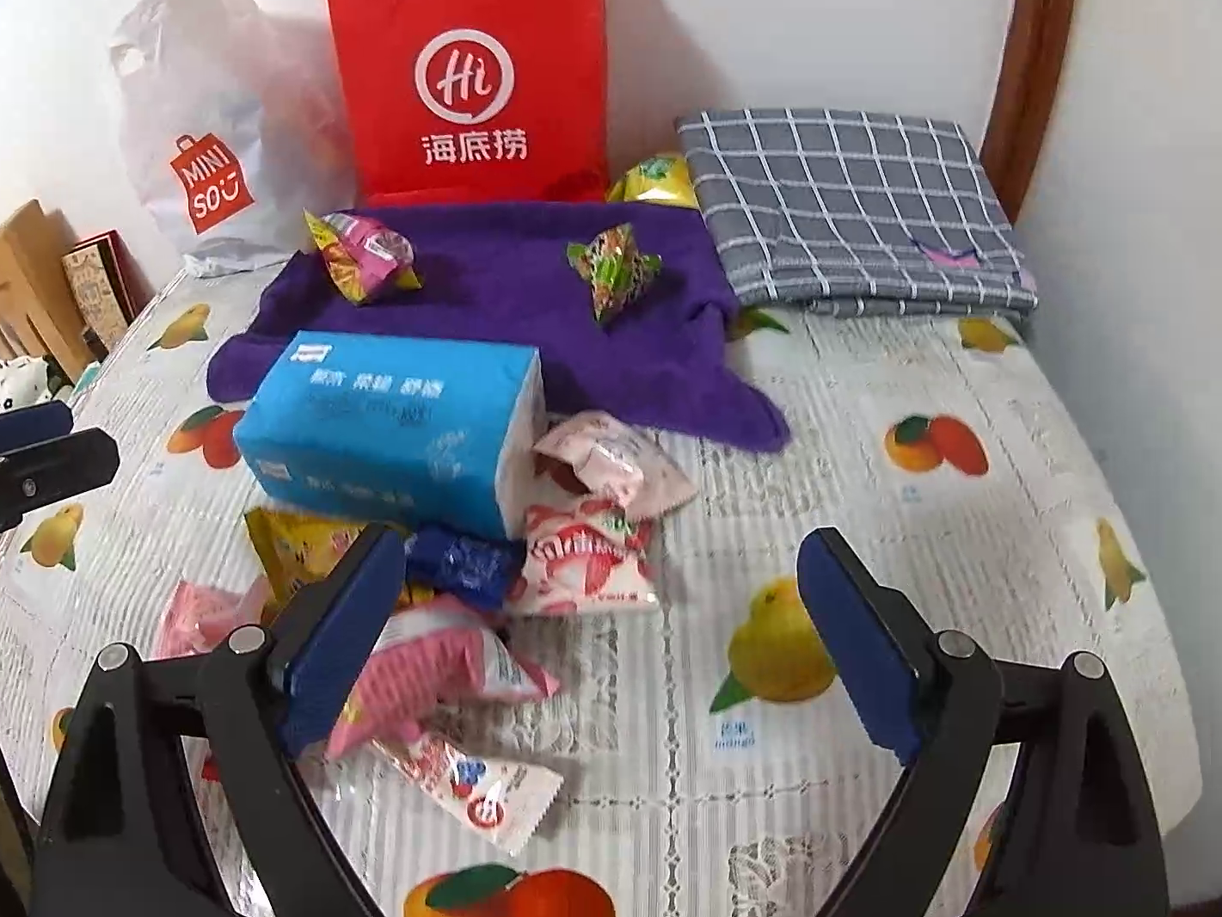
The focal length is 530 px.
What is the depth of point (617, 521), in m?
0.241
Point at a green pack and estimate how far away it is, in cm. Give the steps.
Location: (611, 270)
Edge pixels: (601, 233), (633, 301)
Size in the image = √((633 - 601)² + (301 - 233)²) = 75 px
Real size ≈ 5.2 cm
Distance = focal length · real size / size in the image = 530 · 5.2 / 75 = 36.7 cm
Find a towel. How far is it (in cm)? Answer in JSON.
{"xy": [504, 310], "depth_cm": 38.4}
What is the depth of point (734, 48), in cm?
43.5
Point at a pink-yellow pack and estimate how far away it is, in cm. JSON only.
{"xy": [362, 256], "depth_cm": 33.9}
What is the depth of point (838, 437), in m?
0.297
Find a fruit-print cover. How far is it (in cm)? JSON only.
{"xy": [891, 533], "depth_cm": 24.7}
